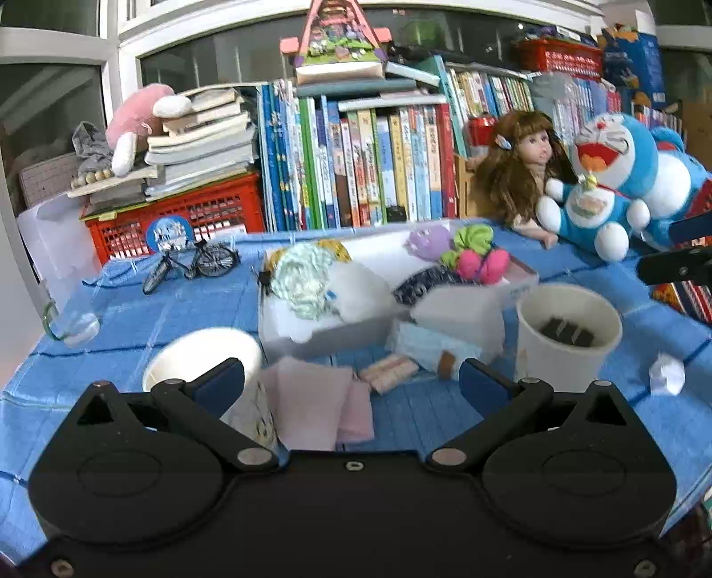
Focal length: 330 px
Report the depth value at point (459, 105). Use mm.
~576 mm
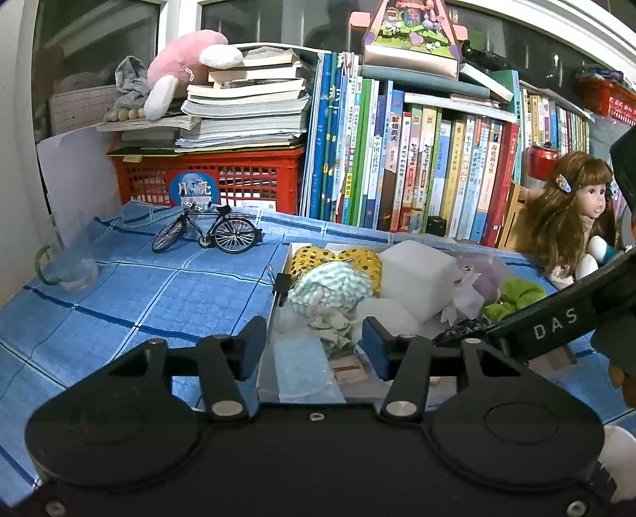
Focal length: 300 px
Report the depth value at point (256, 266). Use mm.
~382 mm
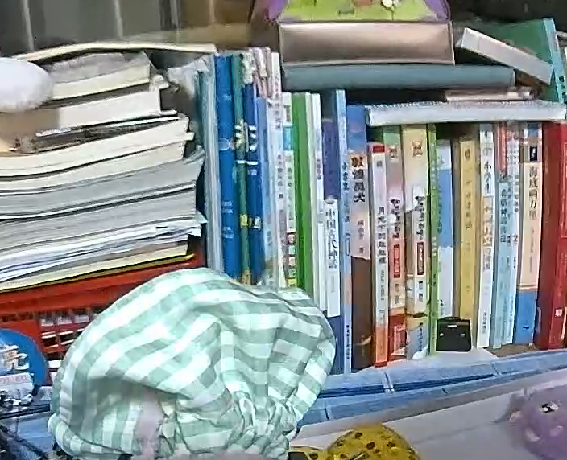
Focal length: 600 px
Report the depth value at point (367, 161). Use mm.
~516 mm
